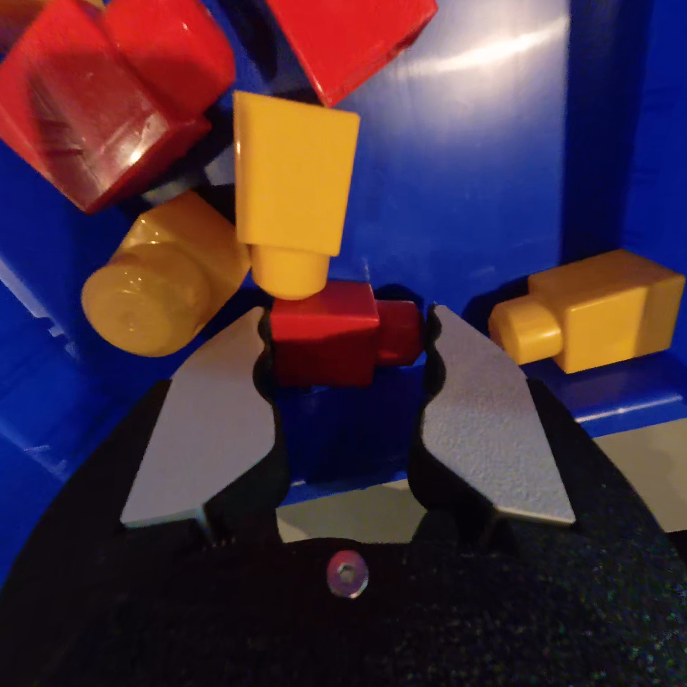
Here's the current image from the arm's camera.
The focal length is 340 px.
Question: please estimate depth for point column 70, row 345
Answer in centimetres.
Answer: About 10.1 centimetres.

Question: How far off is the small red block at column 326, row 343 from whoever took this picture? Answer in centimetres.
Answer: Estimated at 12.3 centimetres.

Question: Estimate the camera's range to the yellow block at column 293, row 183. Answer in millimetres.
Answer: Depth: 93 millimetres.

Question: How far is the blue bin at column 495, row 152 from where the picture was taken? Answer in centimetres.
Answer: 12.0 centimetres or so.

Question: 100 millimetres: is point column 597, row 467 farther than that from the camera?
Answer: No.

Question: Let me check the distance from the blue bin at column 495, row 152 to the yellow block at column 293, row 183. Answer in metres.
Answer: Roughly 0.076 metres in a straight line.

